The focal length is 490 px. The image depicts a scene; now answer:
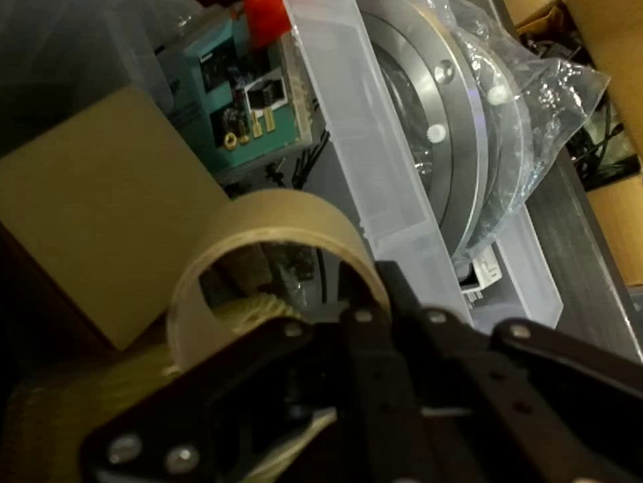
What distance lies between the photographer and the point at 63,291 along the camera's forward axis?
0.209m

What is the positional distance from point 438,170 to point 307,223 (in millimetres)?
141

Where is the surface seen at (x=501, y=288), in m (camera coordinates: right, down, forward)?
(0.108, 0.028, 0.306)

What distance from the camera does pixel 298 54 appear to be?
25.7 cm

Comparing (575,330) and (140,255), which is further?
(575,330)

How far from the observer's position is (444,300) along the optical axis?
8.83 inches

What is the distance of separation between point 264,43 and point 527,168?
0.149 meters

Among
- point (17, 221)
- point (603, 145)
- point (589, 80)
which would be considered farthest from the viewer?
point (603, 145)

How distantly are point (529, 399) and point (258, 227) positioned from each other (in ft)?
0.278

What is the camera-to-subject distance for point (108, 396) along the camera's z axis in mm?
210

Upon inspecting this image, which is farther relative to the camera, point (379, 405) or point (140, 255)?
point (140, 255)

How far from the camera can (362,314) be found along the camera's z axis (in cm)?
12.9

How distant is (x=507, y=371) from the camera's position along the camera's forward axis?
0.332ft

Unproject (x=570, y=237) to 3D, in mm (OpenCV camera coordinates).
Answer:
(160, -2, 331)

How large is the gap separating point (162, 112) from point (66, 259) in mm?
109

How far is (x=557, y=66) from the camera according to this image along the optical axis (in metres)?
0.241

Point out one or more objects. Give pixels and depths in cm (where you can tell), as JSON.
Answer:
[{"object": "brown cardboard box", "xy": [102, 215], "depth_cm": 22.7}, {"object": "tan cardboard roll", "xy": [283, 215], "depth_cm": 15.4}, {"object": "teal package", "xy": [250, 93], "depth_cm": 26.7}, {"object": "bagged metal ring", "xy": [471, 148]}, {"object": "yellowish coil", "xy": [88, 408], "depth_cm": 21.3}]

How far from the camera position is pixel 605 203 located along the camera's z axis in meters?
0.551
